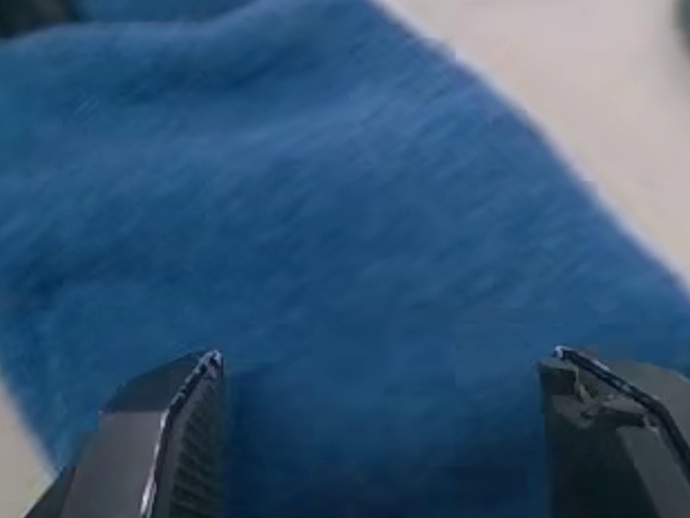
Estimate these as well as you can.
<question>What is the direct line distance between point (304, 72) and point (583, 307), in millimetres? Leave out the unit.</question>
<answer>57</answer>
<question>Is point (304, 72) nearer the camera than point (583, 307) is?</question>
<answer>No.</answer>
<question>Is point (628, 331) further back in the scene than point (675, 499)?</question>
<answer>Yes.</answer>
<question>Distance of point (684, 425) from the lens, in millimetres? Leave out the unit.</question>
<answer>74</answer>
